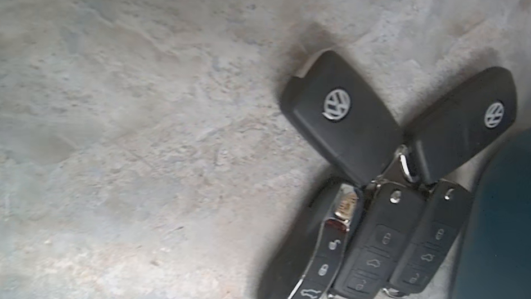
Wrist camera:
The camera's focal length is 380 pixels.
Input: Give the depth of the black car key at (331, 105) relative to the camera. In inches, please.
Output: About 6 in.
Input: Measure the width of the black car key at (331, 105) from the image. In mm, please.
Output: About 34 mm.
